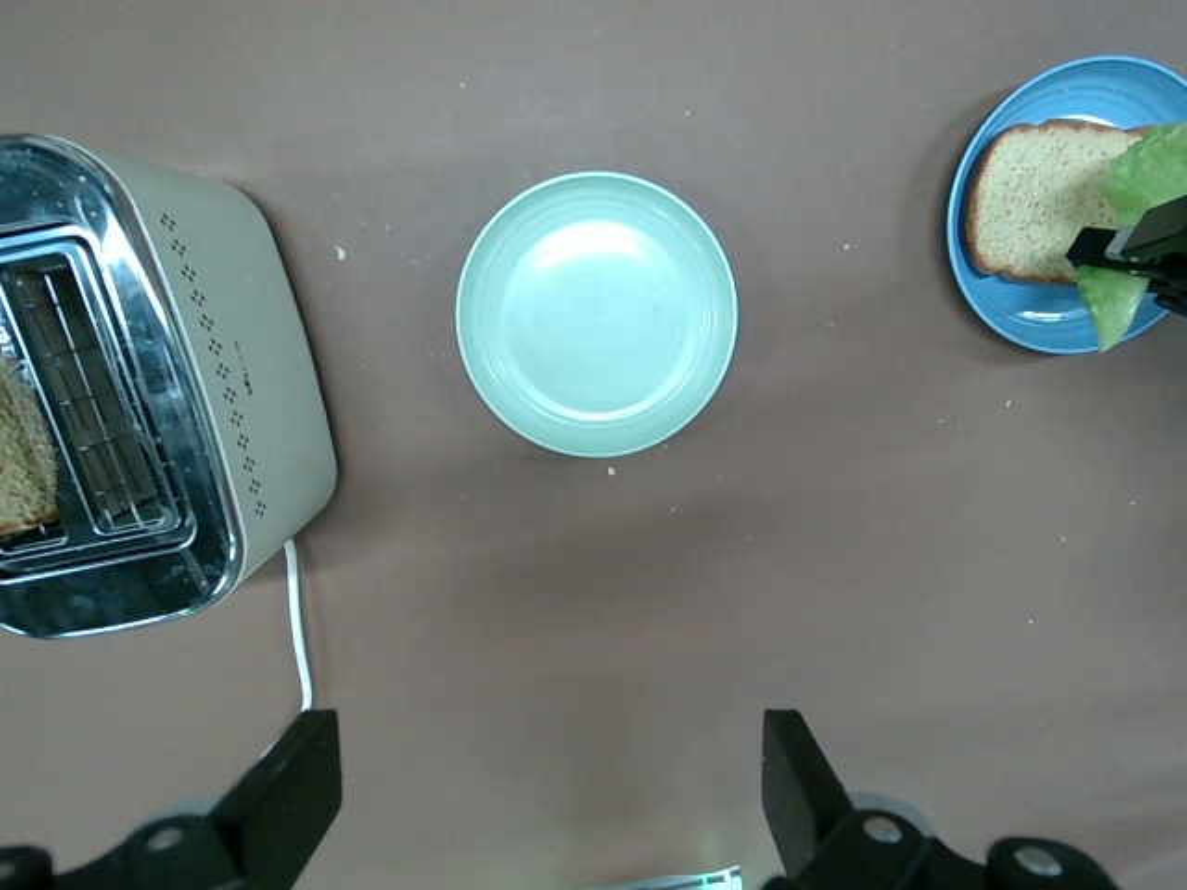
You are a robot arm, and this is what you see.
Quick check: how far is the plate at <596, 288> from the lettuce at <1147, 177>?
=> roughly 360 mm
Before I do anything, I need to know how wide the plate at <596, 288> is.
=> roughly 197 mm
